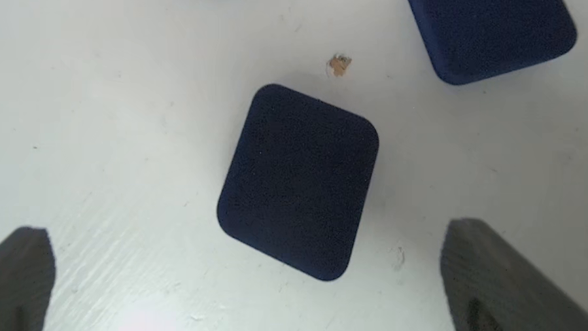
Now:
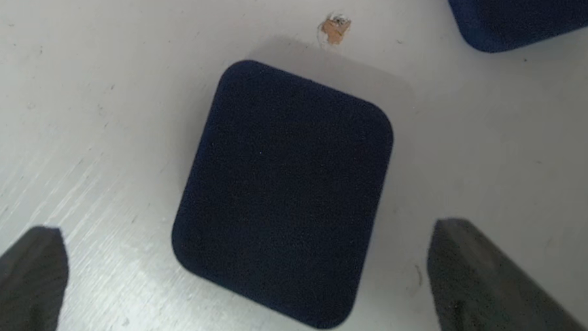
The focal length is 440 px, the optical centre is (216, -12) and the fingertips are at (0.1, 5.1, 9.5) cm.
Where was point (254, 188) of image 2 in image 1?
[277, 178]
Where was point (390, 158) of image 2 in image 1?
[376, 158]
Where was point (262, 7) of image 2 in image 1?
[285, 47]
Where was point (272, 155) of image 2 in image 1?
[290, 154]
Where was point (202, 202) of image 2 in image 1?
[239, 188]
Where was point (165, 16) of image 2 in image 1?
[212, 52]
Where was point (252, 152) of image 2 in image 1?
[275, 151]
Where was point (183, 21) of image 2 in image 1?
[226, 55]
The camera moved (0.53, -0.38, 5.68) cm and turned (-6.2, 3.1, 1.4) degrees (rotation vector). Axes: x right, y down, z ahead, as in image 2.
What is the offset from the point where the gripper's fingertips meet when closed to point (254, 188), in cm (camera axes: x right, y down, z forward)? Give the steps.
Match in image 1: (277, 178)
Lens distortion: small
Without the rotation = (277, 178) rotated by (6.2, -3.1, -1.4) degrees = (255, 122)
Parallax in y = 122 − 188 = -66 px
Pixels from centre = 122 − (-12) = 134 px
Depth = (focal length × move down − pixels from centre × move ahead) ÷ parallax = (440 × (-0.38) − 134 × 5.68) ÷ (-66) = (-167.2 − 761.12) ÷ (-66) = -928.32 ÷ (-66) = 14.1 cm
Right of the camera ≈ 1.2 cm
Down from the camera ≈ 6.0 cm
From the fingertips = (right, down, depth) − fingertips = (1.2, 6.0, 14.1) − (0.1, 5.1, 9.5) = (1.1, 0.9, 4.6) cm
Would closing now pinch that exact spot? no
